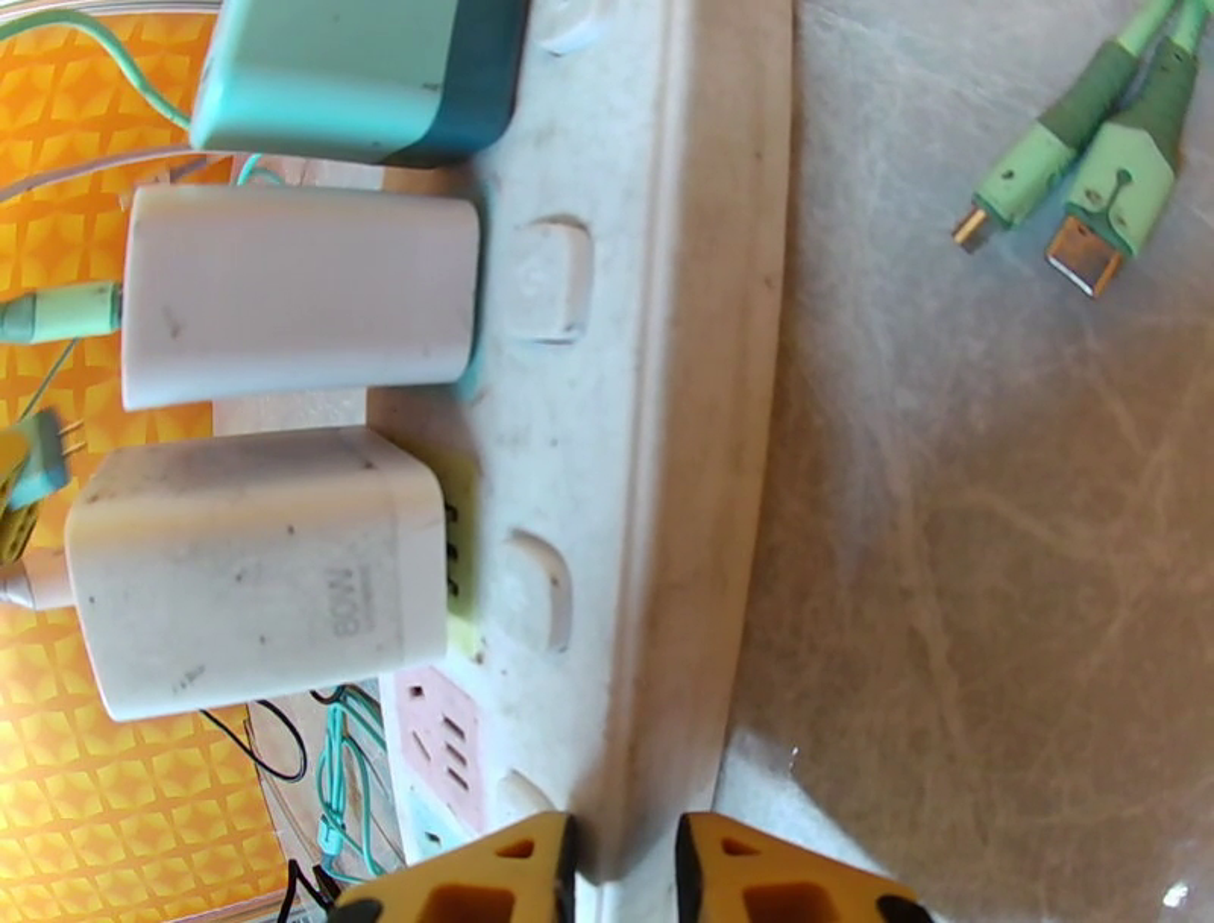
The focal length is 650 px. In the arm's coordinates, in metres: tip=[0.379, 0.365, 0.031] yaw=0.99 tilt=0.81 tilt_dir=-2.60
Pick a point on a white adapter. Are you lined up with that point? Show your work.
White adapter: pixel (263, 290)
Spot straight below the gripper: (642, 815)
Gap right in the picture: about -0.022 m
Gap up in the picture: about 0.078 m
Picture right, in the arm's axes = (cos(yaw), sin(yaw)) = (cos(0.99), sin(0.99)) = (0.549, 0.836)
Picture up, in the arm's axes = (-sin(yaw), cos(yaw)) = (-0.836, 0.549)
Move = gap right * picture right + gap up * picture up = -0.022 * (0.549, 0.836) + 0.078 * (-0.836, 0.549) = (-0.077, 0.024) m
Target = tip + move = (0.379, 0.365) + (-0.077, 0.024) = (0.302, 0.389) m
Length of the move = sqrt((-0.077)^2 + 0.024^2) = 0.081 m
Lined up (within 0.02 m)? 0.081 >= 0.02, so no
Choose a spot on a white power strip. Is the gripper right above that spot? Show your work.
White power strip: pixel (609, 412)
Spot straight below the gripper: (642, 815)
Gap right in the picture: about 0.003 m
Gap up in the picture: about 0.061 m
Picture right, in the arm's axes = (cos(yaw), sin(yaw)) = (cos(0.99), sin(0.99)) = (0.549, 0.836)
Picture up, in the arm's axes = (-sin(yaw), cos(yaw)) = (-0.836, 0.549)
Move = gap right * picture right + gap up * picture up = 0.003 * (0.549, 0.836) + 0.061 * (-0.836, 0.549) = (-0.049, 0.036) m
Target = tip + move = (0.379, 0.365) + (-0.049, 0.036) = (0.330, 0.401) m
Length of the move = sqrt((-0.049)^2 + 0.036^2) = 0.061 m
Lined up (within 0.02 m)? 0.061 >= 0.02, so no
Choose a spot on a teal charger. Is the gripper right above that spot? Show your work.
Teal charger: pixel (364, 81)
Spot straight below the gripper: (642, 815)
Gap right in the picture: about -0.016 m
Gap up in the picture: about 0.104 m
Picture right, in the arm's axes = (cos(yaw), sin(yaw)) = (cos(0.99), sin(0.99)) = (0.549, 0.836)
Picture up, in the arm's axes = (-sin(yaw), cos(yaw)) = (-0.836, 0.549)
Move = gap right * picture right + gap up * picture up = -0.016 * (0.549, 0.836) + 0.104 * (-0.836, 0.549) = (-0.096, 0.044) m
Target = tip + move = (0.379, 0.365) + (-0.096, 0.044) = (0.283, 0.409) m
Length of the move = sqrt((-0.096)^2 + 0.044^2) = 0.106 m
Lined up (within 0.02 m)? 0.106 >= 0.02, so no
